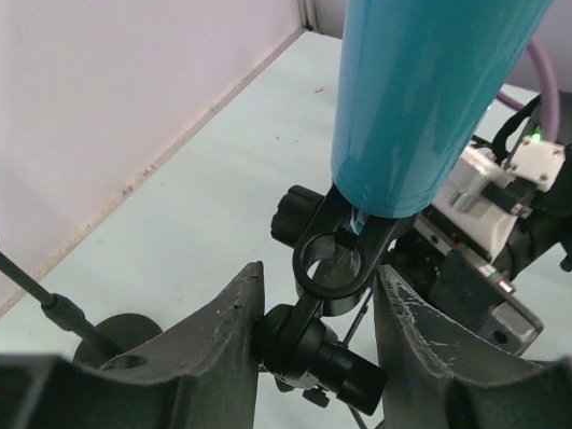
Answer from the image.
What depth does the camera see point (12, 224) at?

Depth: 24.9 inches.

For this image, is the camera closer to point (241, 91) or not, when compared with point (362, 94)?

nope

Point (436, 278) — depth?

It's 10.6 inches away.

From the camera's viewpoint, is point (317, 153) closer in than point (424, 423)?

nope

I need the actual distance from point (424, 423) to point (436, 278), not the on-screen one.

About 8.1 inches.

